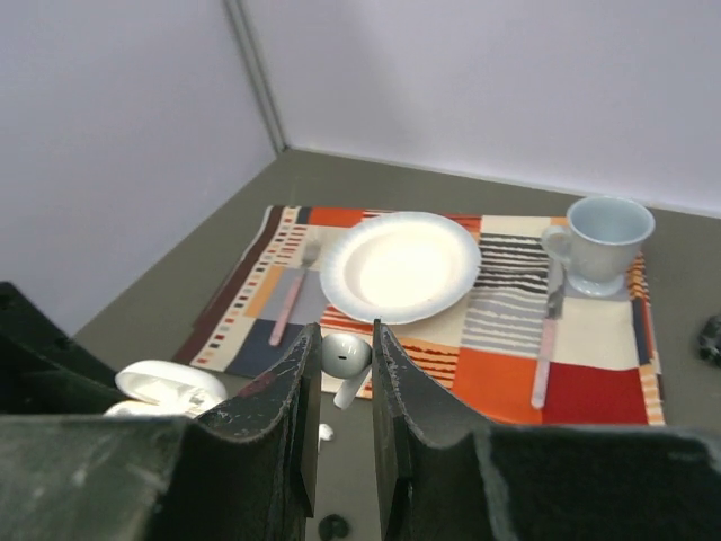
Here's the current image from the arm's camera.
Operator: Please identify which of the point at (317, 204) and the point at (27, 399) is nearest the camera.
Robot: The point at (27, 399).
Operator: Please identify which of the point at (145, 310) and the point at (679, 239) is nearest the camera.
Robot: The point at (679, 239).
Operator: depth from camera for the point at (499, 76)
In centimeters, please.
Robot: 64.4 cm.
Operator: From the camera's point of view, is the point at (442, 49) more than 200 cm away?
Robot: No.
